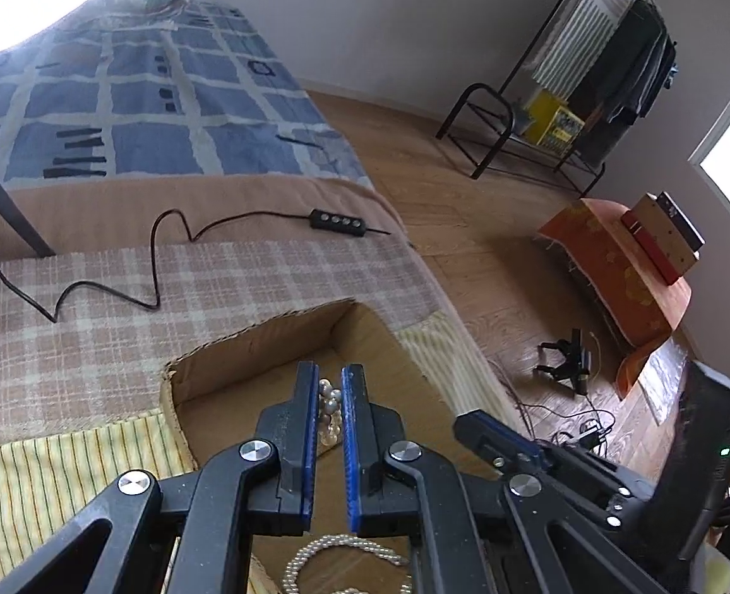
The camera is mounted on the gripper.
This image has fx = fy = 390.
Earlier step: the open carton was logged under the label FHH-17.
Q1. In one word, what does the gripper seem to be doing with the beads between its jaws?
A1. Grasping

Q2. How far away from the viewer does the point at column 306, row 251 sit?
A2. Roughly 40.6 cm from the viewpoint.

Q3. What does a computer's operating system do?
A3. It manages the computer's hardware and lets other programs run on it.

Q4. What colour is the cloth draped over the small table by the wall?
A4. Orange with a pattern

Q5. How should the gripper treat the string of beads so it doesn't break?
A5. Hold it gently and lift it slowly without tugging, so the string doesn't snap.

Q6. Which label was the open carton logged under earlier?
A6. The open carton was logged under the label FHH-17.

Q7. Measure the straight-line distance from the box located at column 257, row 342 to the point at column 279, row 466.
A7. Straight line: 19.5 cm.

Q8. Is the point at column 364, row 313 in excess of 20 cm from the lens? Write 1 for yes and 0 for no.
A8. 1

